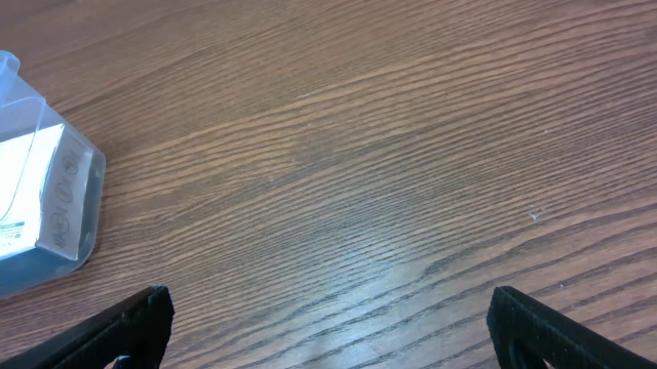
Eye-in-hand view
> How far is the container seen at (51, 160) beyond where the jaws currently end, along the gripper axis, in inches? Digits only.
5.6
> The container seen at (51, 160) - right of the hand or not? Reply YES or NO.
NO
